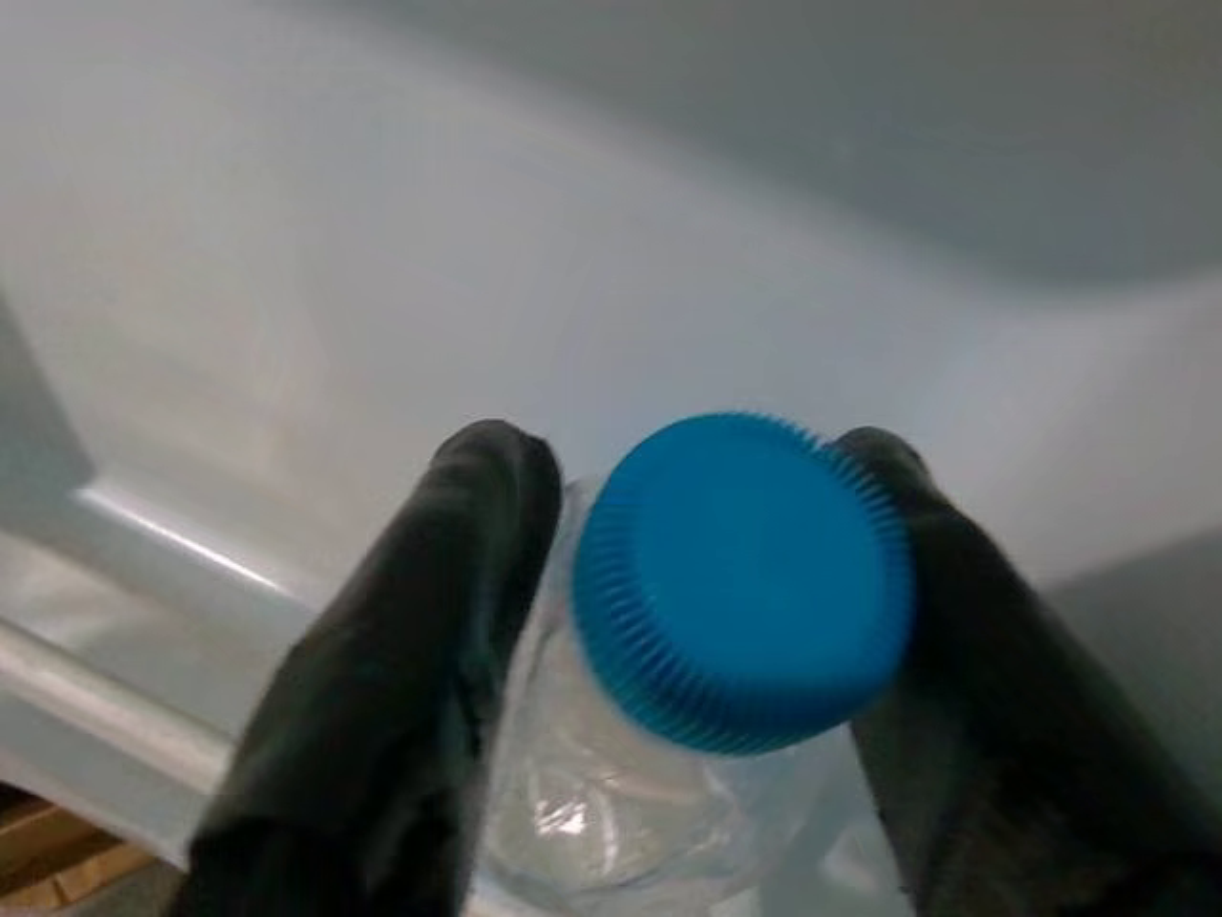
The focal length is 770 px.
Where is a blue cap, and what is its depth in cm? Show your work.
Position in the image: (745, 581)
Opposite edges: (742, 415), (742, 753)
Size in pixels = 753 − 415 = 338 px
Real size ≈ 3.0 cm
Distance from the camera = focal length × real size / size in pixels = 770 × 3.0 / 338 = 6.8 cm
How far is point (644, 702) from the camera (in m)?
0.07
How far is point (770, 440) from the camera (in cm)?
7.1
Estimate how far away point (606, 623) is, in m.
0.07
